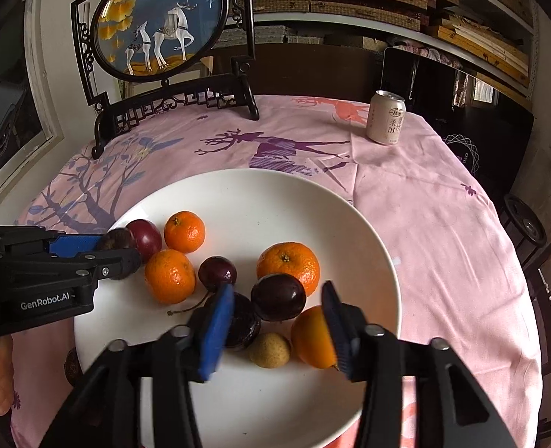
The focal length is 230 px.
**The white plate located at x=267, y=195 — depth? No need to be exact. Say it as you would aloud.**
twenty-three centimetres

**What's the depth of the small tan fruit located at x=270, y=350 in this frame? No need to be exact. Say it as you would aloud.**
twelve centimetres

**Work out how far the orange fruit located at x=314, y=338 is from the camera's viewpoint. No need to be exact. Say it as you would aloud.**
twelve centimetres

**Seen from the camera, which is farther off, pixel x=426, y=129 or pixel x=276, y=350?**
pixel x=426, y=129

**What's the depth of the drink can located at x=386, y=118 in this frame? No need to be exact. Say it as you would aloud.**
thirty-two centimetres

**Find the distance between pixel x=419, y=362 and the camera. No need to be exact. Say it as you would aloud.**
six centimetres

